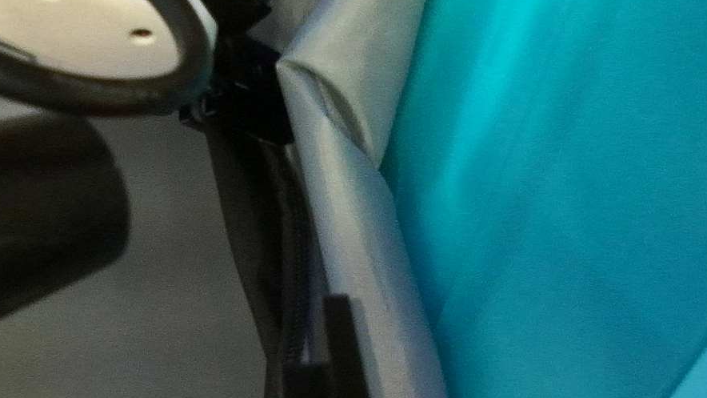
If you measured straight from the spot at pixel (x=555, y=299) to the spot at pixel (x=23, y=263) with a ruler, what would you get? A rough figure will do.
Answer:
approx 164 millimeters
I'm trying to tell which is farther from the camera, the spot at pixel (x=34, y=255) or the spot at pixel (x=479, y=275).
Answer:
The spot at pixel (x=479, y=275) is the more distant one.
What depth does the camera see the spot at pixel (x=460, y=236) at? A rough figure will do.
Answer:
272 millimeters, roughly.
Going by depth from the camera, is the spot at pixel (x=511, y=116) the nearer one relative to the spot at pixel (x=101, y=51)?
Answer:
No
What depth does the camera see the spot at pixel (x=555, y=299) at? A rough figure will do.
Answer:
Depth: 239 millimeters.
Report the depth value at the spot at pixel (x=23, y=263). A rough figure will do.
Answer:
The depth is 111 millimeters.
